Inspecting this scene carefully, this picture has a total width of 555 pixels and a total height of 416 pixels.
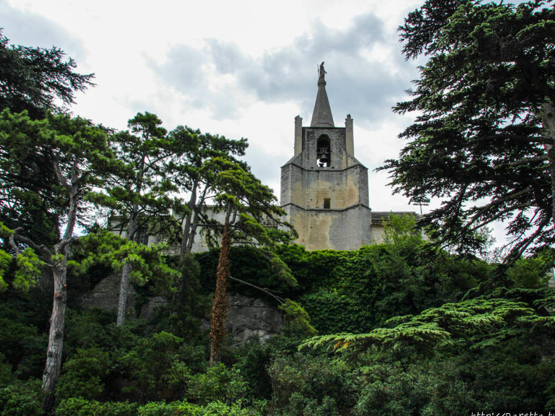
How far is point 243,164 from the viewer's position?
2158cm

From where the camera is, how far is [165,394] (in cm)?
1037

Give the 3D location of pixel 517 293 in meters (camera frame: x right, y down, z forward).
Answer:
(5.04, 1.80, 8.20)

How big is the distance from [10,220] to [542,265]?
19.8 metres

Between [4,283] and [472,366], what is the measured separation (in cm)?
1097

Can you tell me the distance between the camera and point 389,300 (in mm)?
15239

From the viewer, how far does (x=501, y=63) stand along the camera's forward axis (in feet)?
26.6

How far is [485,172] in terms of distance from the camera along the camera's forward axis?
368 inches

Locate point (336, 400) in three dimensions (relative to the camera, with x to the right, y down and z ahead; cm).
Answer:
(151, 495, 1007)

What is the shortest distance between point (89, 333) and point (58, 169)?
504 centimetres

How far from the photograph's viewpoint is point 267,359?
37.3 ft

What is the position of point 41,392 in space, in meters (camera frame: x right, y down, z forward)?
(-5.53, 4.33, 9.18)

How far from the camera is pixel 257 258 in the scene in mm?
17749

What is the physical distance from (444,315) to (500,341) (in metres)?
1.32

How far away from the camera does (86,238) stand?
1074 centimetres

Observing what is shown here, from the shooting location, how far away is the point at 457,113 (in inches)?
365

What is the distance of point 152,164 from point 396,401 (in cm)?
1279

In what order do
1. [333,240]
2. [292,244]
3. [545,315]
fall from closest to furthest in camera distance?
[545,315] < [292,244] < [333,240]

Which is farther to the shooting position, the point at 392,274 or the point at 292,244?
the point at 292,244

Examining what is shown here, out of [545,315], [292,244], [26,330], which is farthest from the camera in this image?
[292,244]

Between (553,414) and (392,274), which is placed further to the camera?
(392,274)

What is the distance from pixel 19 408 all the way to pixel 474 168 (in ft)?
37.3

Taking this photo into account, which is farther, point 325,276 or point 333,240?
point 333,240
